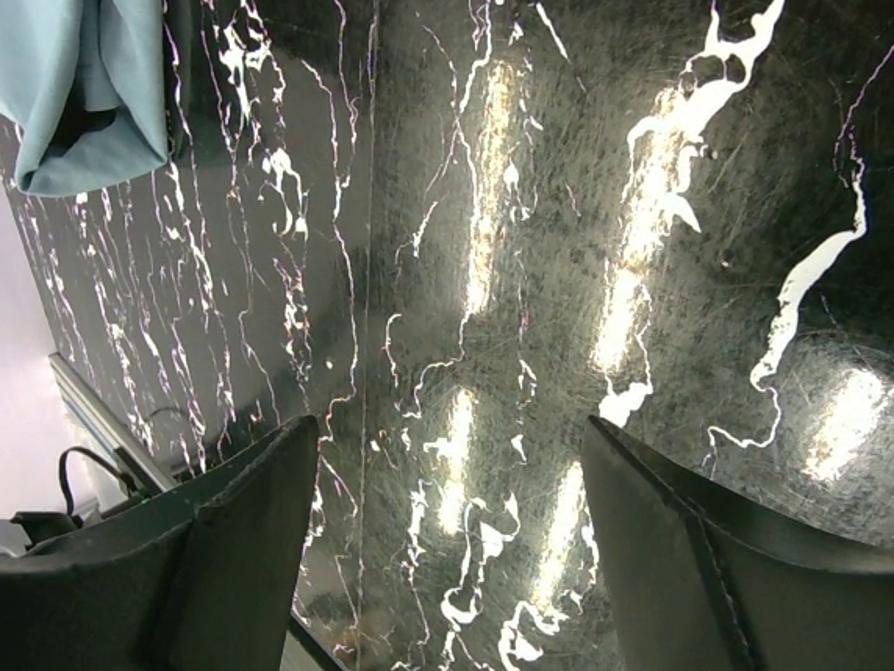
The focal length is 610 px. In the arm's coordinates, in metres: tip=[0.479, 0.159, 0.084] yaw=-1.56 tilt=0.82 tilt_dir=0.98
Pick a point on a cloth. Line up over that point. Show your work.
Cloth: at (53, 46)
Where the gripper would land: (601, 334)
Gap right in the picture ≈ -0.287 m
Gap up in the picture ≈ 0.091 m
Picture right, in the arm's axes = (cos(yaw), sin(yaw)) = (cos(-1.56), sin(-1.56)) = (0.011, -1.000)
Picture up, in the arm's axes = (-sin(yaw), cos(yaw)) = (1.000, 0.011)
Move = gap right · picture right + gap up · picture up = -0.287 · (0.011, -1.000) + 0.091 · (1.000, 0.011) = (0.088, 0.288) m
Goal = tip + move = (0.479, 0.159) + (0.088, 0.288) = (0.567, 0.447) m
Distance to move = √(0.088² + 0.288²) = 0.301 m
Lined up before moving (within 0.02 m)? 0.301 ≥ 0.02, so no
